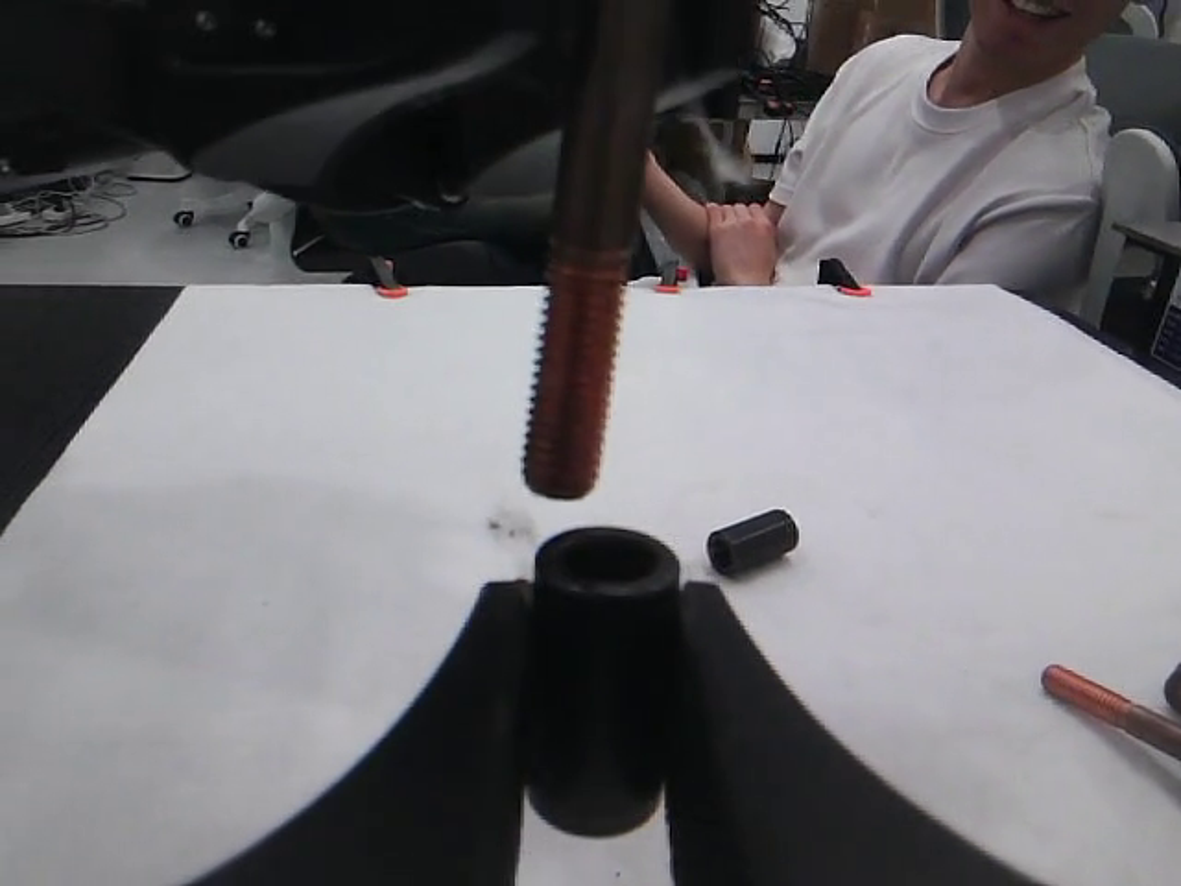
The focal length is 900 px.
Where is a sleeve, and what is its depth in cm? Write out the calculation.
Position in the image: (604, 683)
Opposite edges: (593, 837), (611, 528)
Apparent size = √((611 - 593)² + (837 - 528)²) = 310 px
Actual size ≈ 3.6 cm
Depth = focal length × actual size / apparent size = 900 × 3.6 / 310 = 10.5 cm
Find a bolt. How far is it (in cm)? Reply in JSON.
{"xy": [572, 397], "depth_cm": 9.1}
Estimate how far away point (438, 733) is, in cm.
7.9
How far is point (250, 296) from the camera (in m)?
0.585
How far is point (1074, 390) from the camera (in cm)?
50.8
